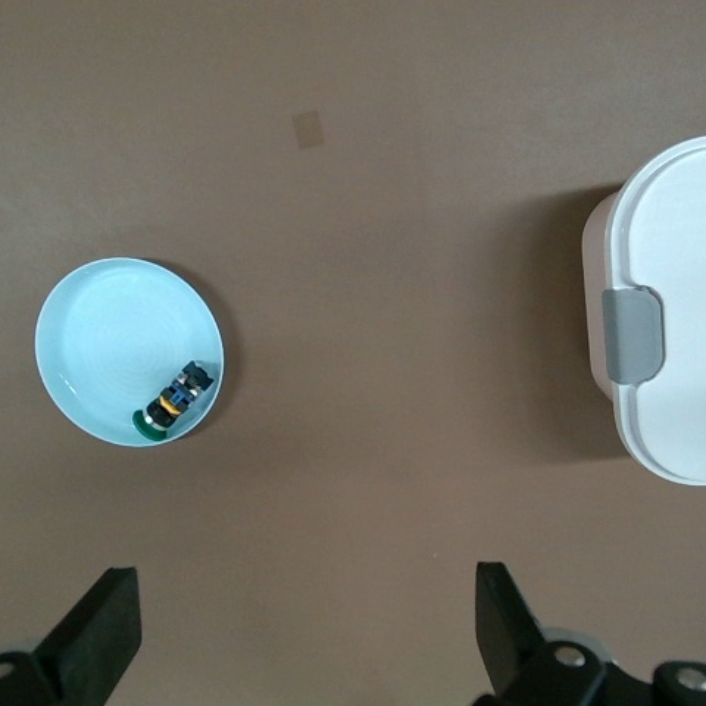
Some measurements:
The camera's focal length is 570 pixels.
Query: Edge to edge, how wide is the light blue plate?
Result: 18.7 centimeters.
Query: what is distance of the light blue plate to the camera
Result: 55.8 centimeters.
